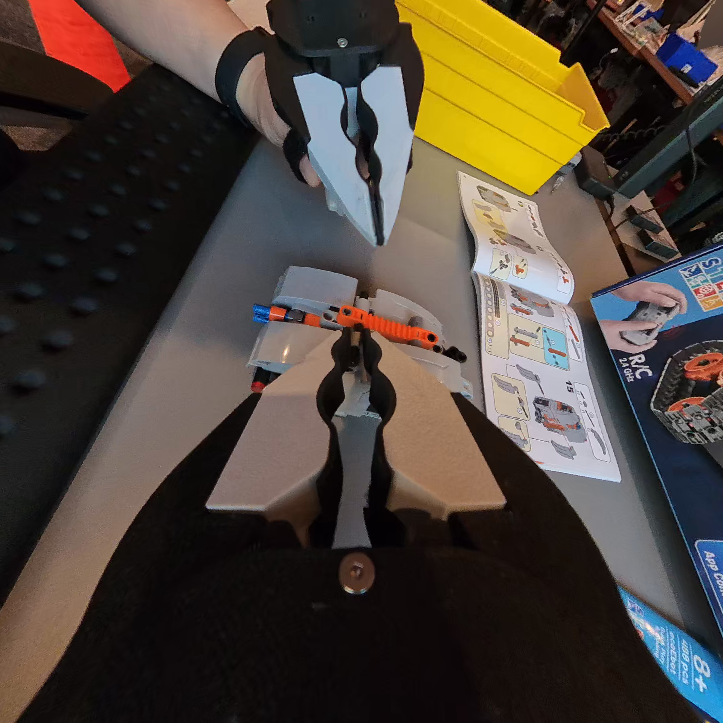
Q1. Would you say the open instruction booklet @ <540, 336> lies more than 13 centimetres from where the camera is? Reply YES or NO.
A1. YES.

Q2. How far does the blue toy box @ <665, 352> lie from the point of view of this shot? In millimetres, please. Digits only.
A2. 259

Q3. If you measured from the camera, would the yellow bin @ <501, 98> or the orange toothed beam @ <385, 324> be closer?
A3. orange toothed beam

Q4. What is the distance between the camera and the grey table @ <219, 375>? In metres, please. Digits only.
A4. 0.183

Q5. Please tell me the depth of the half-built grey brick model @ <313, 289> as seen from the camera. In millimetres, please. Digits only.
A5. 168

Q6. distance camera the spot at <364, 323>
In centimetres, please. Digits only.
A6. 15.7

